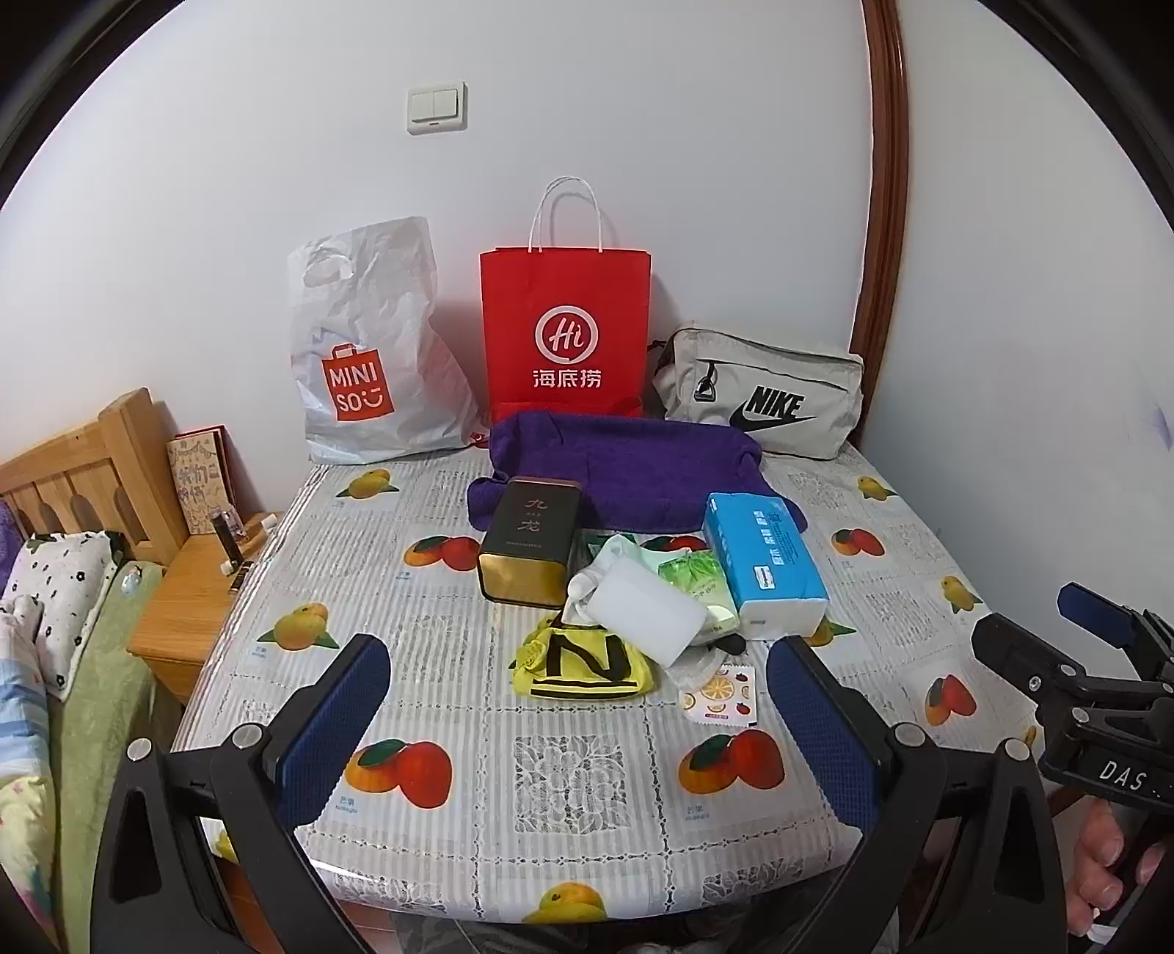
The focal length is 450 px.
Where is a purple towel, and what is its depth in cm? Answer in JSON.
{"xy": [632, 470], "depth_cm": 59.6}
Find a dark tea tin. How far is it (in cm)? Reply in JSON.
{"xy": [528, 547], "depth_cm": 38.1}
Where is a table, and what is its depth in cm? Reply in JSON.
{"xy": [454, 830], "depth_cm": 23.8}
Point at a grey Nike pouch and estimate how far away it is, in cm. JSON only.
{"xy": [763, 392], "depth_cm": 62.1}
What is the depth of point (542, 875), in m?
0.216
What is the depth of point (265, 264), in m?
0.533
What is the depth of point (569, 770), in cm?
28.1
